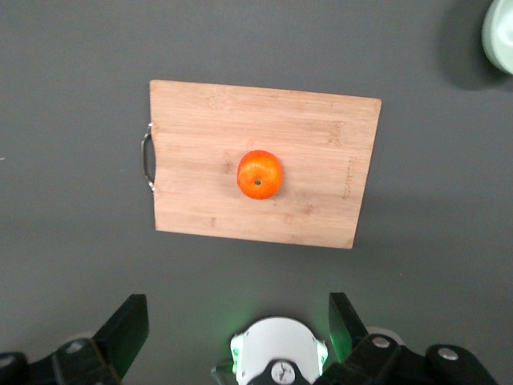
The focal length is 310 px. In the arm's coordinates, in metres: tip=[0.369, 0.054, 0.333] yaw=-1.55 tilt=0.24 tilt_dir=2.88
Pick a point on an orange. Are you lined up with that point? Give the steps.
Orange: pixel (259, 172)
Spot straight below the gripper: (263, 179)
Offset right in the image ≈ -0.006 m
Offset up in the image ≈ 0.009 m
Image right, in the arm's axes = (cos(yaw), sin(yaw)) = (cos(-1.55), sin(-1.55)) = (0.021, -1.000)
Image up, in the arm's axes = (-sin(yaw), cos(yaw)) = (1.000, 0.021)
Move = offset right × image right + offset up × image up = -0.006 × (0.021, -1.000) + 0.009 × (1.000, 0.021) = (0.009, 0.006) m
Target = tip + move = (0.369, 0.054) + (0.009, 0.006) = (0.378, 0.060) m
Length of the move = √(0.009² + 0.006²) = 0.011 m
Lined up (within 0.02 m)? 0.011 < 0.02, so yes
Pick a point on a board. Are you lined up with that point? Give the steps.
Board: pixel (207, 124)
Spot straight below the gripper: (263, 179)
Offset right in the image ≈ -0.086 m
Offset up in the image ≈ 0.070 m
Image right, in the arm's axes = (cos(yaw), sin(yaw)) = (cos(-1.55), sin(-1.55)) = (0.021, -1.000)
Image up, in the arm's axes = (-sin(yaw), cos(yaw)) = (1.000, 0.021)
Move = offset right × image right + offset up × image up = -0.086 × (0.021, -1.000) + 0.070 × (1.000, 0.021) = (0.068, 0.087) m
Target = tip + move = (0.369, 0.054) + (0.068, 0.087) = (0.437, 0.141) m
Length of the move = √(0.068² + 0.087²) = 0.110 m
Lined up (within 0.02 m)? 0.110 ≥ 0.02, so no
